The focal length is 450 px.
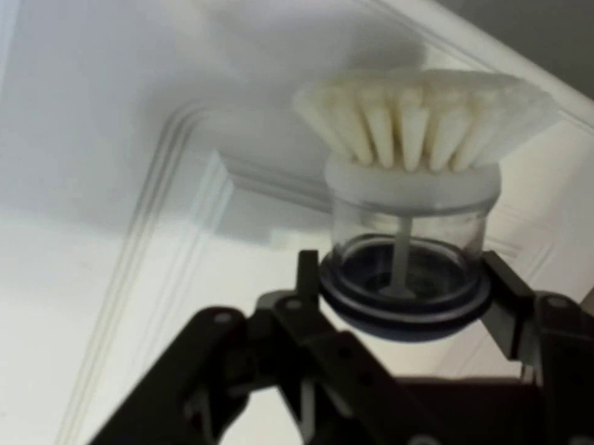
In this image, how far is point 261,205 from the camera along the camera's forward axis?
170 millimetres

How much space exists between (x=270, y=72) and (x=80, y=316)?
112 millimetres

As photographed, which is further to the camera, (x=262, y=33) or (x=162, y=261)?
(x=162, y=261)

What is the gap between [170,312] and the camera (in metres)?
0.179

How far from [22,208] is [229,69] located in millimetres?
79

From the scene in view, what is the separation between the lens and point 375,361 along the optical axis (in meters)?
0.092

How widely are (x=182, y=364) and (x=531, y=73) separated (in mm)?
169

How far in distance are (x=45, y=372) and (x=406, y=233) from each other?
0.146 meters

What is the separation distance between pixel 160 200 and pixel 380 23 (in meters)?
0.096

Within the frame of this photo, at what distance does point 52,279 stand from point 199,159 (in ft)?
0.216

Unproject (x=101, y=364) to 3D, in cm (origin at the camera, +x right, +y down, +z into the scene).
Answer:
(-7.7, 5.6, 18.2)

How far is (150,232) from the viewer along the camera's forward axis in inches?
6.40

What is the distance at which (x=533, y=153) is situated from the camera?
0.652 feet

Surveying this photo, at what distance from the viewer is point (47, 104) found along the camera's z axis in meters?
0.136

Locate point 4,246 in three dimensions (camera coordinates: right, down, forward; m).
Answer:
(-0.094, 0.008, 0.151)

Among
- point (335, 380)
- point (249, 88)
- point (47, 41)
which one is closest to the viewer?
point (335, 380)

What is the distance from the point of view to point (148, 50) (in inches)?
5.37

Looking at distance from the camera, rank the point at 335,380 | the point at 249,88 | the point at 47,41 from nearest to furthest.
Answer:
the point at 335,380 < the point at 47,41 < the point at 249,88

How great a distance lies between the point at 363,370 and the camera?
89 millimetres

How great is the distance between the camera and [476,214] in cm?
13.6

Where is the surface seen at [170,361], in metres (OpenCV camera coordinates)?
(-0.027, 0.030, 0.099)

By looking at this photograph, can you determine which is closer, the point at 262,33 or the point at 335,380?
the point at 335,380
